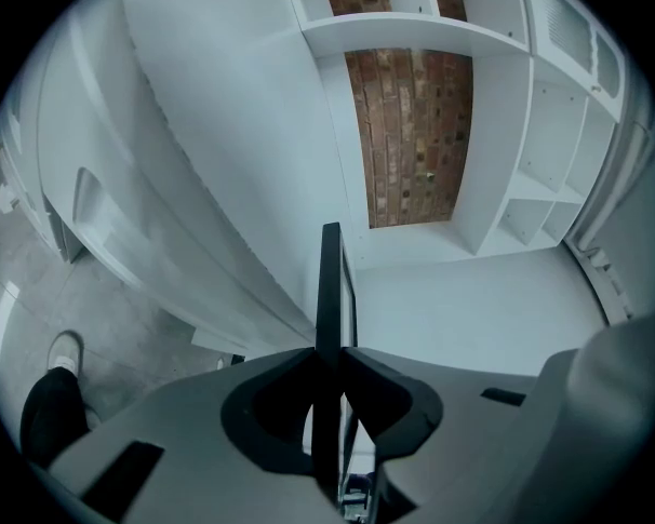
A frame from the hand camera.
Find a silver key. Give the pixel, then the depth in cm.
No silver key in view, so I can't say.
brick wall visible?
Yes.
